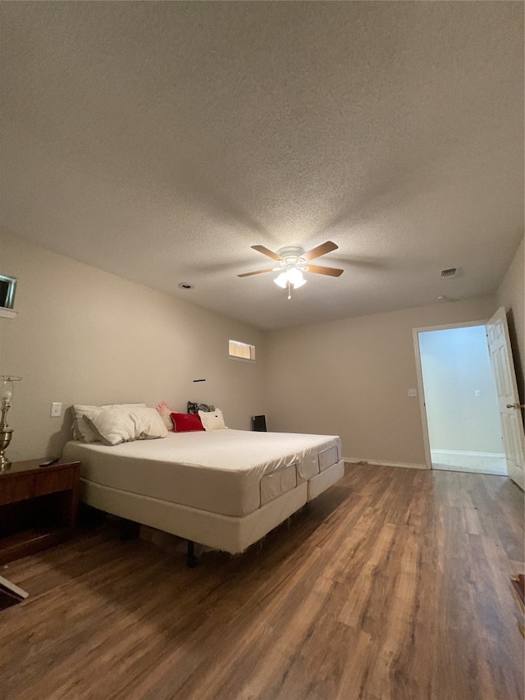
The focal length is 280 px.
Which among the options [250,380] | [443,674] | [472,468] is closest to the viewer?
[443,674]

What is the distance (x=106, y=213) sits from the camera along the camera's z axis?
2127 millimetres

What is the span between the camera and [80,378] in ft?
9.11

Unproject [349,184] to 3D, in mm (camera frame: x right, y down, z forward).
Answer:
(578, -1097, 1827)

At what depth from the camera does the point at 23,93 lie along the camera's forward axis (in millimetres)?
1283

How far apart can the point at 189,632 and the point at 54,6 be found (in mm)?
2552

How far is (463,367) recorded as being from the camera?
16.9ft

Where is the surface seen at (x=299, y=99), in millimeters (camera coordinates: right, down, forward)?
(175, -1196, 1320)

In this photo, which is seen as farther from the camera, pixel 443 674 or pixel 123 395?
pixel 123 395

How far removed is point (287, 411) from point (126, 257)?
3755 mm

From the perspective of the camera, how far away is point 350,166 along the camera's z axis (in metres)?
1.69

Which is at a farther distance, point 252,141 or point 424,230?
point 424,230

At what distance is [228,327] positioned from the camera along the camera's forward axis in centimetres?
478

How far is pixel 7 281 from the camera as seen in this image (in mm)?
2412

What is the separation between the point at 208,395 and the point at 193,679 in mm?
3337

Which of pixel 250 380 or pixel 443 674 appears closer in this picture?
pixel 443 674

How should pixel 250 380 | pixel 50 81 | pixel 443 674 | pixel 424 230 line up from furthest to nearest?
pixel 250 380
pixel 424 230
pixel 50 81
pixel 443 674

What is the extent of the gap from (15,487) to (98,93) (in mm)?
2373

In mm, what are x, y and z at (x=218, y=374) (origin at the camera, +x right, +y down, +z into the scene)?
(-712, 399, 4477)

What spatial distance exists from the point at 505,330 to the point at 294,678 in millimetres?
3557

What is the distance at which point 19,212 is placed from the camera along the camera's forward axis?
6.95 feet

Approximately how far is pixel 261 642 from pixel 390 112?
8.26ft

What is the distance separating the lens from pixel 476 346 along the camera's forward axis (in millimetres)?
5090
